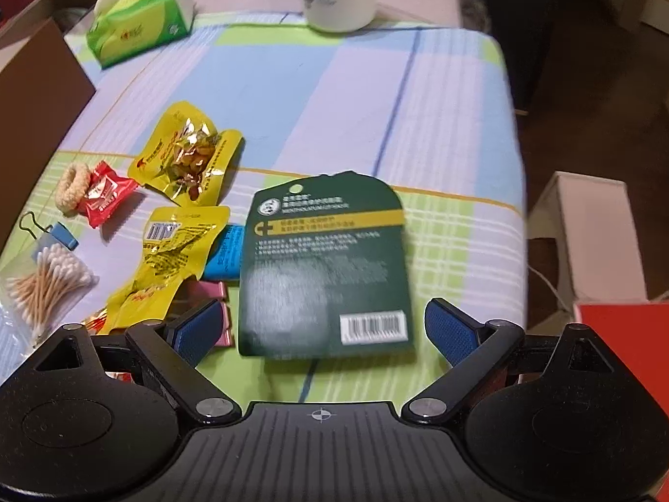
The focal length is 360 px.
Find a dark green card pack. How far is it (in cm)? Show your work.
Position in the image: (322, 268)
Edges: (241, 272), (404, 259)
Apparent size = √((404 - 241)² + (272 - 259)²) = 164 px
True size ≈ 9.2 cm
Depth = focal length × true size / apparent size = 360 × 9.2 / 164 = 20.2 cm
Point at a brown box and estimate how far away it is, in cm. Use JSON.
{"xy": [33, 105], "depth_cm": 28.7}
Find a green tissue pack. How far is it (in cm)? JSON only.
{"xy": [144, 11], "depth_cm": 35.8}
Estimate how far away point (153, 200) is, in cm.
27.5
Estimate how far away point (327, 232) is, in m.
0.210
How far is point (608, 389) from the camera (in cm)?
4.9
